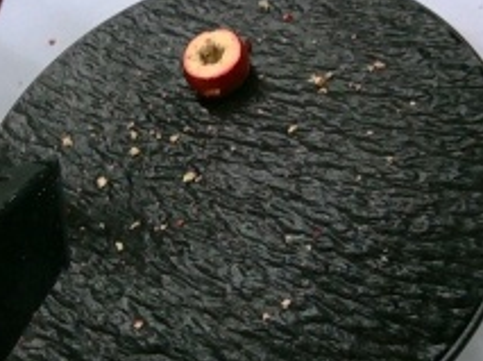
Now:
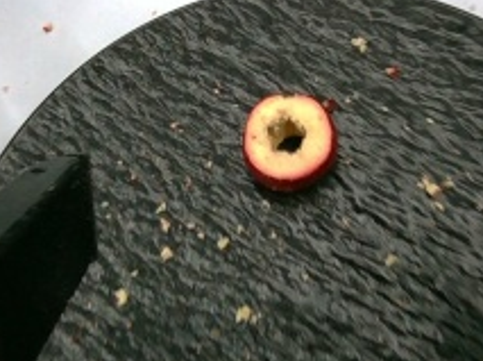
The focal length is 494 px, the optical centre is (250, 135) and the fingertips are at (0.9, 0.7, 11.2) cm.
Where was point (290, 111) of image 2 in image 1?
[213, 38]
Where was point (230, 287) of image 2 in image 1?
[180, 166]
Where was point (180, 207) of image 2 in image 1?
[144, 120]
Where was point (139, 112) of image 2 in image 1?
[115, 70]
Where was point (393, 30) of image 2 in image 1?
out of view
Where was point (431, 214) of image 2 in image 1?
[319, 97]
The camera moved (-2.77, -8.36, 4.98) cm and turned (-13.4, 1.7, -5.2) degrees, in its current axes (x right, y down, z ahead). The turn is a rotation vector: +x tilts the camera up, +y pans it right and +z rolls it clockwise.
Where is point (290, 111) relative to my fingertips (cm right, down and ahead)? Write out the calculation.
Same point in image 1: (213, 38)
Lens distortion: small
With the camera's turn undone = (213, 38) rotated by (13.4, -1.7, 5.2) degrees = (210, -95)
Parallax in y = -95 - 111 = -206 px
Pixels from centre = -95 - 135 = -230 px
Depth = (focal length * move down - pixels from centre * move ahead) / parallax = (494 * (-8.36) - (-230) * 4.98) / (-206) = (-4129.84 - (-1145.4)) / (-206) = -2984.44 / (-206) = 14.5 cm
Right of the camera = (x - centre x) * depth / focal length = (290 - 250) * 14.5 / 494 = 1.2 cm
Down from the camera = (y - centre y) * depth / focal length = (111 - 135) * 14.5 / 494 = -0.7 cm
Offset = (right, down, depth) - fingertips = (1.2, -0.7, 14.5) - (0.9, 0.7, 11.2) = (0.3, -1.4, 3.3) cm
Between the fingers? no
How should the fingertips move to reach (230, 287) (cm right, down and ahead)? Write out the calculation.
Same point in image 1: (180, 166)
Lens distortion: small
With the camera's turn undone = (180, 166) rotated by (13.4, -1.7, 5.2) degrees = (167, 42)
Parallax in y = 42 - 287 = -245 px
Pixels from centre = 42 - 135 = -93 px
Depth = (focal length * move down - pixels from centre * move ahead) / parallax = (494 * (-8.36) - (-93) * 4.98) / (-245) = (-4129.84 - (-463.14)) / (-245) = -3666.7 / (-245) = 15.0 cm
Right of the camera = (x - centre x) * depth / focal length = (230 - 250) * 15.0 / 494 = -0.6 cm
Down from the camera = (y - centre y) * depth / focal length = (287 - 135) * 15.0 / 494 = 4.6 cm
Offset = (right, down, depth) - fingertips = (-0.6, 4.6, 15.0) - (0.9, 0.7, 11.2) = (-1.5, 3.9, 3.8) cm
Between the fingers? no
